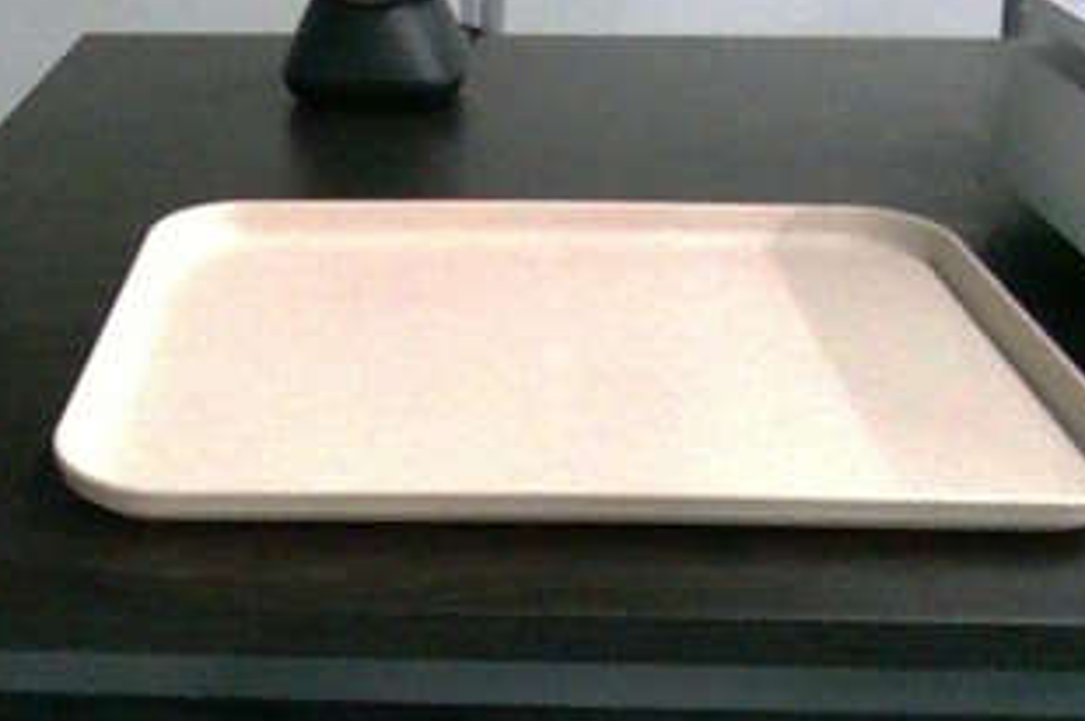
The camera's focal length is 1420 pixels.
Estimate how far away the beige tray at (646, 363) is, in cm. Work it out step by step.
True size ~ 30.5 cm
Edge pixels: (93, 356), (1073, 369)
Size in the image = sqrt((1073 - 93)**2 + (369 - 356)**2) = 980 px
Depth = focal length * true size / size in the image = 1420 * 30.5 / 980 = 44.2 cm
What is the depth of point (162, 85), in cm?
76.5
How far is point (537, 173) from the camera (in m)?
0.639
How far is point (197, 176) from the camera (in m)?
0.640
